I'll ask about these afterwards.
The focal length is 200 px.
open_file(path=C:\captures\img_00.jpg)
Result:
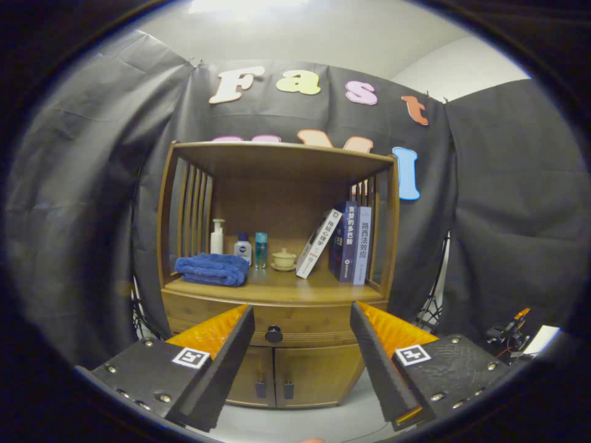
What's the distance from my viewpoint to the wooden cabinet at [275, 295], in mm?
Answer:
Roughly 433 mm.
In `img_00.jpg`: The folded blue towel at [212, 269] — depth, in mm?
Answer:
Roughly 450 mm.
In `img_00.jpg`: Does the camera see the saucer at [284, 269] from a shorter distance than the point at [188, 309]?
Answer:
Nope.
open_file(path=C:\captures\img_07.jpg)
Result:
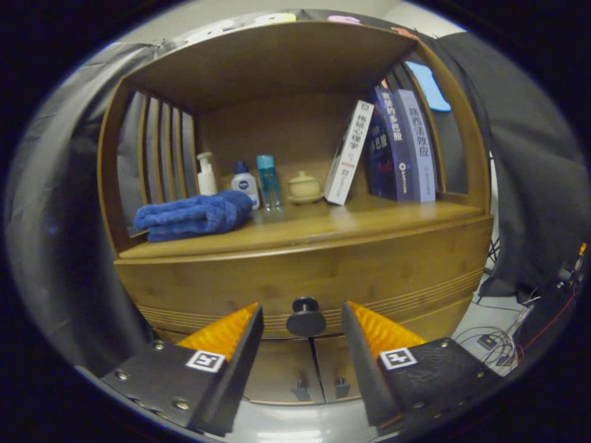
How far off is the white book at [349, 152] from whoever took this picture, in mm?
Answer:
Roughly 345 mm.
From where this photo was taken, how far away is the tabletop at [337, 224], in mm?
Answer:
Roughly 233 mm.
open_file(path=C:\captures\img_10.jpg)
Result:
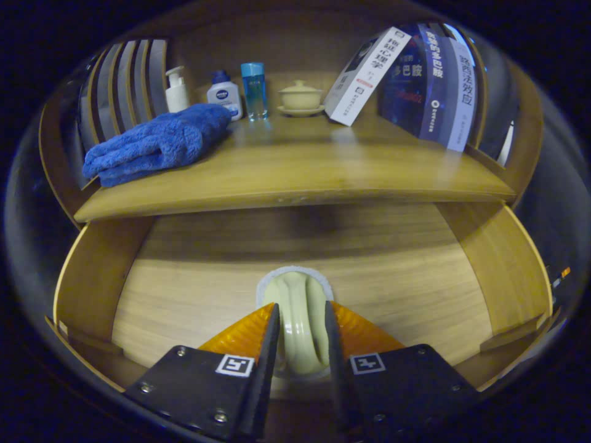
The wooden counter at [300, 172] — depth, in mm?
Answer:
Roughly 146 mm.
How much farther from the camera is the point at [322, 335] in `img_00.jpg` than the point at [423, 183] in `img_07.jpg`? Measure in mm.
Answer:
100 mm.
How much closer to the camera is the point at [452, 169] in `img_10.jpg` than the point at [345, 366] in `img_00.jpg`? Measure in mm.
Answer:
235 mm.
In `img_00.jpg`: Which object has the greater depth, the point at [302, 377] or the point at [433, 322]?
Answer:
The point at [433, 322].
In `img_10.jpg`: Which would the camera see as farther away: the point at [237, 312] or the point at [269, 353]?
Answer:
The point at [237, 312].
